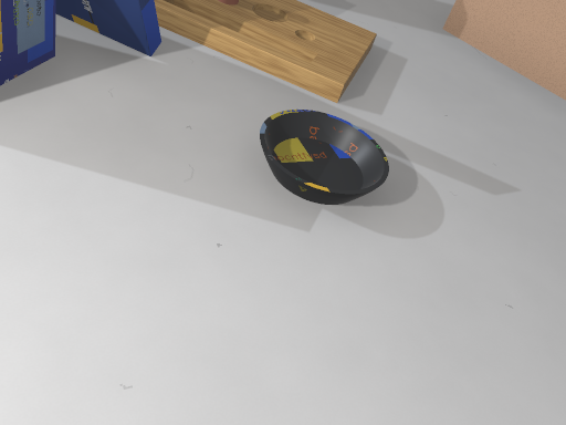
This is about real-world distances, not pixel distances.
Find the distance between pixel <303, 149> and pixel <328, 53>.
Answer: approximately 109 millimetres
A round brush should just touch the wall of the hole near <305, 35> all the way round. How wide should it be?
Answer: approximately 15 millimetres
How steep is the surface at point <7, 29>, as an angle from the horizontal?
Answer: approximately 90°
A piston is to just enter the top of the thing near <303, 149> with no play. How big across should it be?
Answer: approximately 66 millimetres
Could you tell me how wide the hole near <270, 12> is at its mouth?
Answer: approximately 28 millimetres
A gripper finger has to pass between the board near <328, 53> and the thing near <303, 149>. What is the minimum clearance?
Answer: approximately 46 millimetres
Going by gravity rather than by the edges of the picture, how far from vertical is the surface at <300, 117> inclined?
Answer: approximately 30°
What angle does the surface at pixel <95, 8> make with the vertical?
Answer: approximately 28°
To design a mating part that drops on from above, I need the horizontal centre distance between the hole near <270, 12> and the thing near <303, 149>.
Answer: approximately 164 millimetres
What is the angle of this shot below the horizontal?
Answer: approximately 40°
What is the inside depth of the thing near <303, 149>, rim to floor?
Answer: approximately 13 millimetres
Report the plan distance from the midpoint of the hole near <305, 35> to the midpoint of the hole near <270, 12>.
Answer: approximately 34 millimetres
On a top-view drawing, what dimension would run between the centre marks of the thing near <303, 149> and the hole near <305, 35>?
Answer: approximately 139 millimetres
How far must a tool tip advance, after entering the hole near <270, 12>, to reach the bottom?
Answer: approximately 4 millimetres
